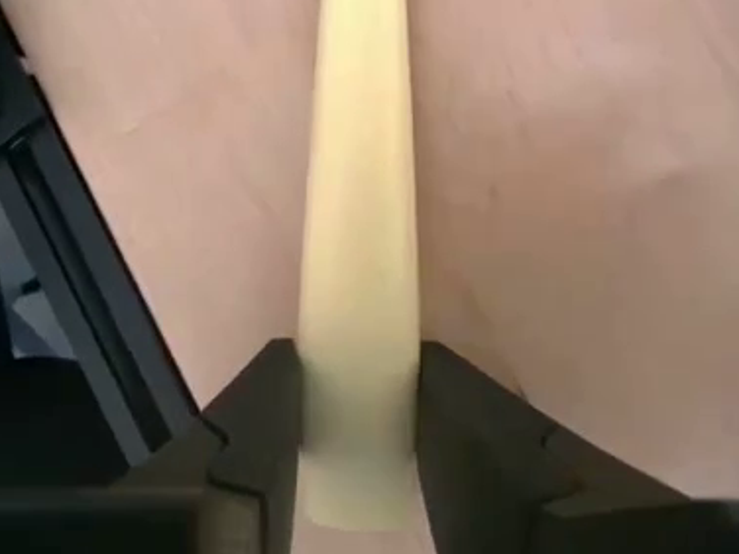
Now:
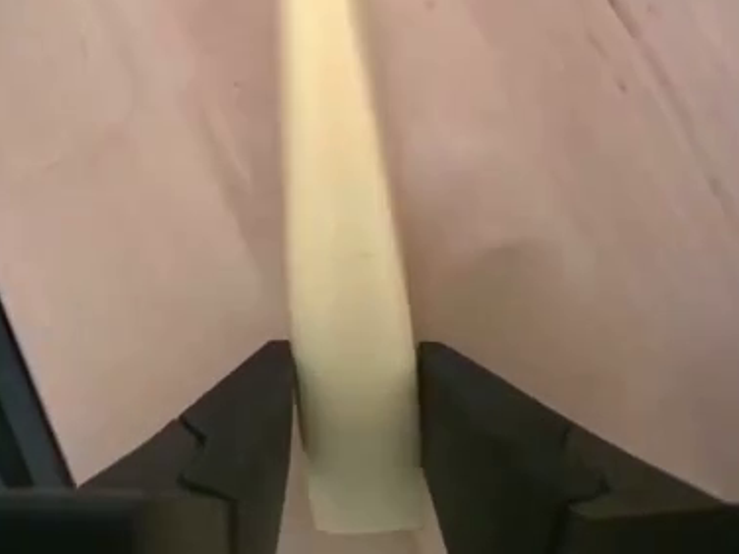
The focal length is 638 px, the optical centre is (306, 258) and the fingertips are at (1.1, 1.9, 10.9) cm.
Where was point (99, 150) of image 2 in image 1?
[215, 97]
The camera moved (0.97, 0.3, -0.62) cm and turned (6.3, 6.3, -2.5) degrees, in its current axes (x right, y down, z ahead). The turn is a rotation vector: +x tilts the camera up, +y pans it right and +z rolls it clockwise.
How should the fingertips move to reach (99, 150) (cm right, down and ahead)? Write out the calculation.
Match in image 1: (215, 97)
Lens distortion: small
With the camera's turn undone = (215, 97) rotated by (-6.3, -6.3, 2.5) degrees = (150, 162)
Disparity in x = 150 - 99 = 51 px
Pixels from centre = 150 - 306 = -156 px
Depth = (focal length * move right - pixels from centre * move ahead) / disparity = (638 * 0.97 - (-156) * (-0.62)) / 51 = (618.86 - 96.72) / 51 = 522.14 / 51 = 10.2 cm
Right of the camera = (x - centre x) * depth / focal length = (99 - 306) * 10.2 / 638 = -3.3 cm
Down from the camera = (y - centre y) * depth / focal length = (150 - 258) * 10.2 / 638 = -1.7 cm
From the fingertips = (right, down, depth) - fingertips = (-3.3, -1.7, 10.2) - (1.1, 1.9, 10.9) = (-4.4, -3.6, -0.7) cm
Between the fingers? no
